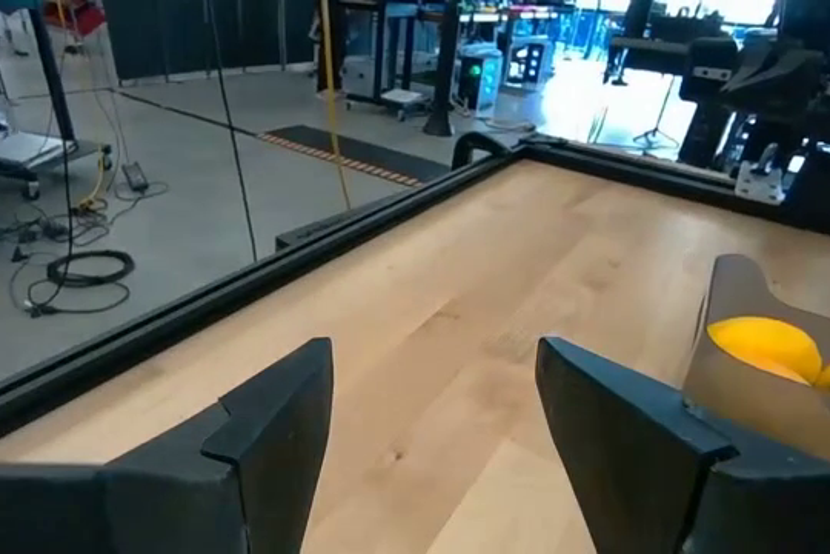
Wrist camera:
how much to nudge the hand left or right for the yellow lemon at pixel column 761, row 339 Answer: That's 20.0 cm right.
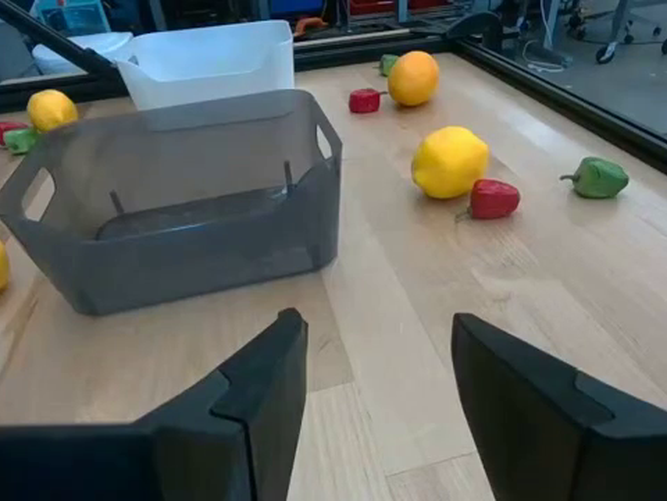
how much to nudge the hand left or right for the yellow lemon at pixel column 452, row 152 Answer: That's 7.1 cm right.
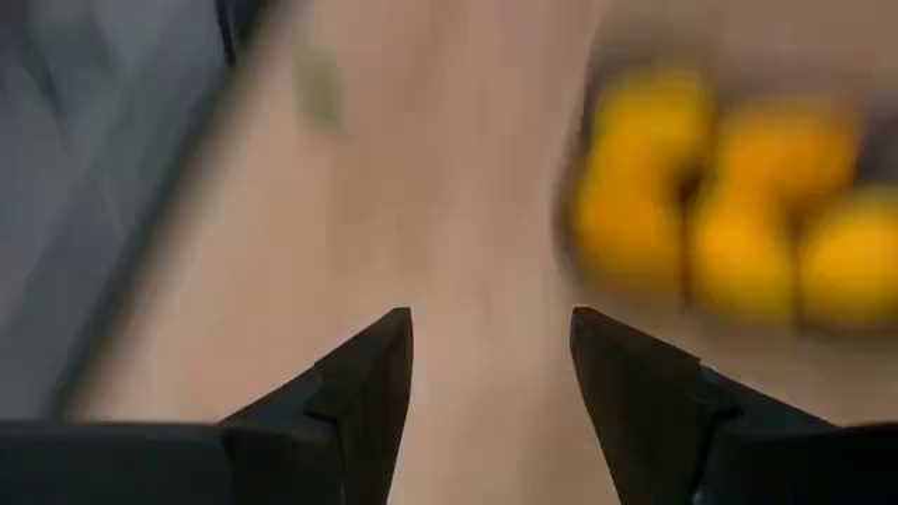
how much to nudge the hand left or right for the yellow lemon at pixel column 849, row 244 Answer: That's 18.3 cm right.
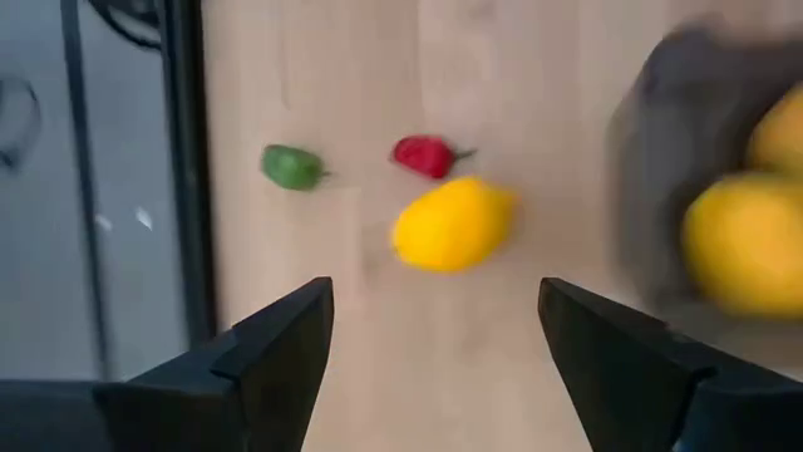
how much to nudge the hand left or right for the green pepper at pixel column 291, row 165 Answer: That's 8.1 cm left.
